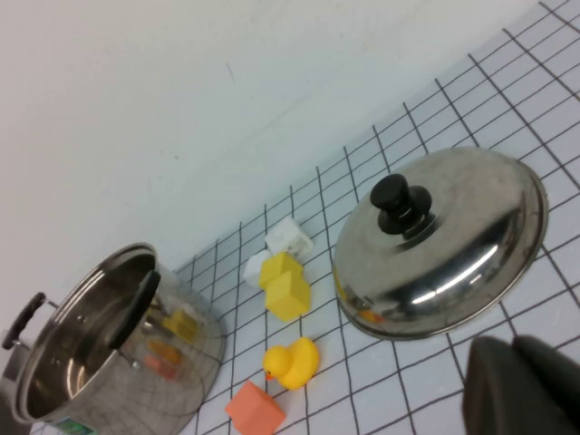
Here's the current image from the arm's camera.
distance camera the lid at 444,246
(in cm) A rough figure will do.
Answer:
46 centimetres
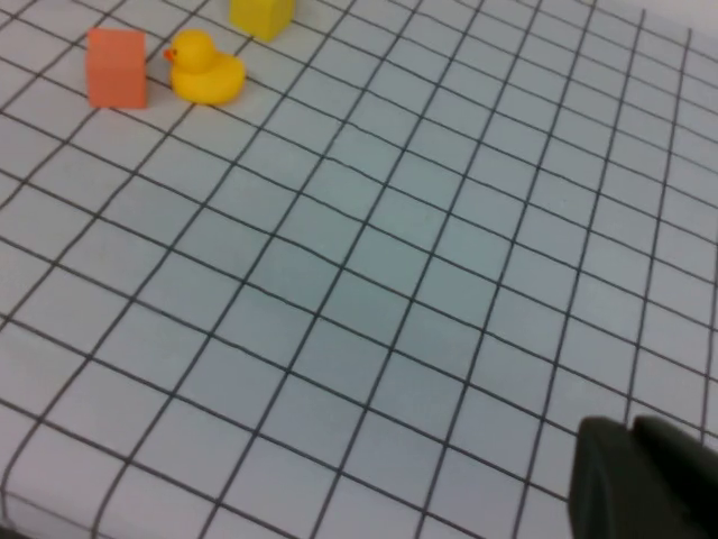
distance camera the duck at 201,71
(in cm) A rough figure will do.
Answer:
46 centimetres
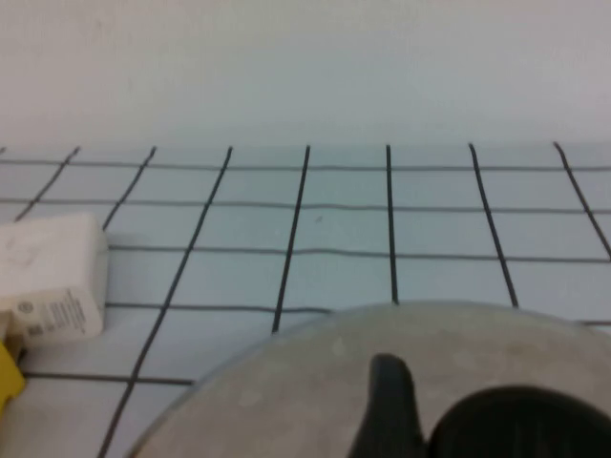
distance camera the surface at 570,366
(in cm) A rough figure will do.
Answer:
21 centimetres
